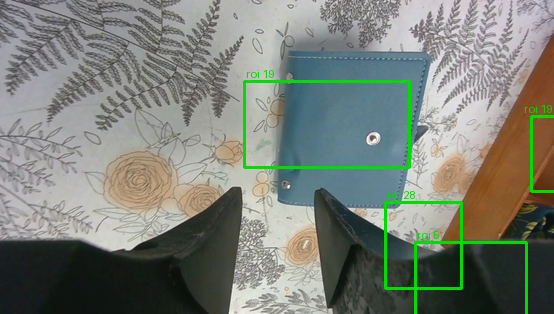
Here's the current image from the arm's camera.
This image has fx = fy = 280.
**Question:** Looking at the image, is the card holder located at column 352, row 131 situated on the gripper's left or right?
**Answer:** Right.

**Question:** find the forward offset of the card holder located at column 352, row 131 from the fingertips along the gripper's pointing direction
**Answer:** Around 4.9 cm.

